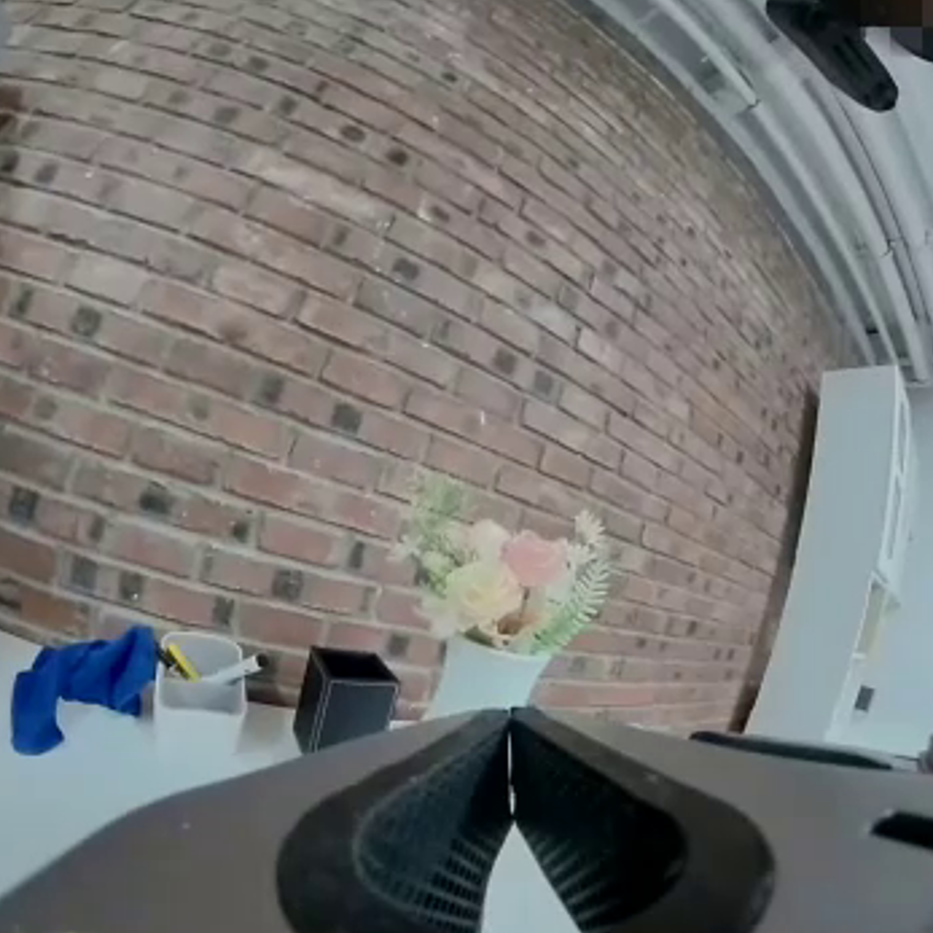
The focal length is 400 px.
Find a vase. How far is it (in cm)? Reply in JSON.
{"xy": [482, 678], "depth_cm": 26.6}
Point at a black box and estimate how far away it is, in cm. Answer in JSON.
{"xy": [350, 689], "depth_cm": 39.4}
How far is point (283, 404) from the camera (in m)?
0.479
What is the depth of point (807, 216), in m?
1.148
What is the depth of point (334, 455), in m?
0.516
